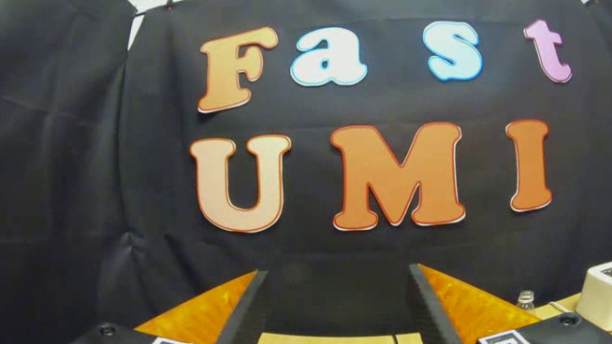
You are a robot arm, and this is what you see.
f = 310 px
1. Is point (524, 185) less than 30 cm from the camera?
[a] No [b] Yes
[a] No
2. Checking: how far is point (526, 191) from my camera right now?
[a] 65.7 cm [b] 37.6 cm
[a] 65.7 cm
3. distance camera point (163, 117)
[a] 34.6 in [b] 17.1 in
[a] 34.6 in
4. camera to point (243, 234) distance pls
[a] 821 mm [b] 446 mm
[a] 821 mm
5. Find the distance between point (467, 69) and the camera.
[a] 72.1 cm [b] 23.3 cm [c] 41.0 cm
[a] 72.1 cm
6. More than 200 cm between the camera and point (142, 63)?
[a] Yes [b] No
[b] No
